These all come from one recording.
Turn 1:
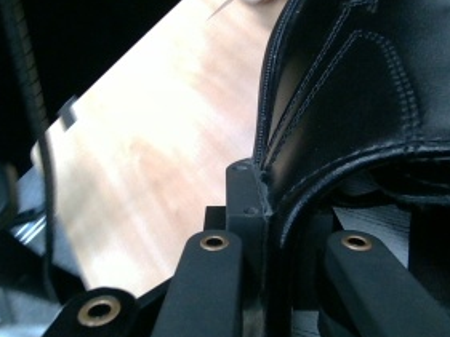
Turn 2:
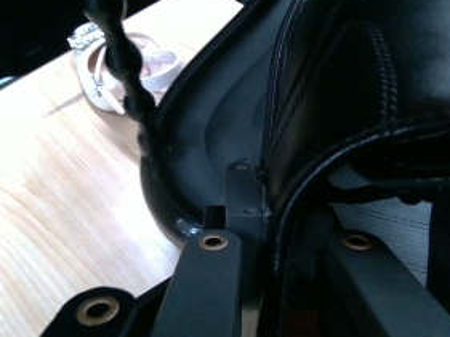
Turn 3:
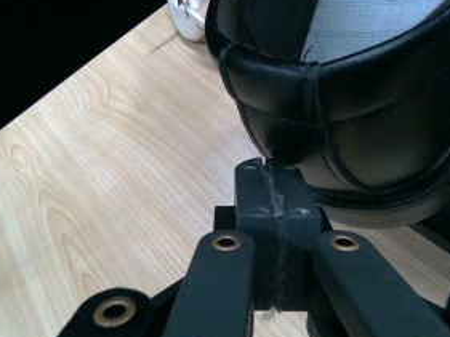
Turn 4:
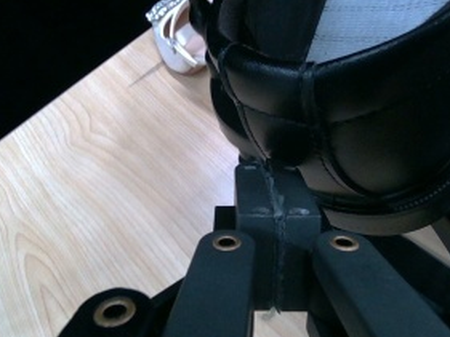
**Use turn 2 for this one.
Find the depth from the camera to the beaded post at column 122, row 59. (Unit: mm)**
Around 150 mm.

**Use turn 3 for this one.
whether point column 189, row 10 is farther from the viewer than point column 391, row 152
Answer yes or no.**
Yes.

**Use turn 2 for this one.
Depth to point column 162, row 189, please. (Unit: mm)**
Around 196 mm.

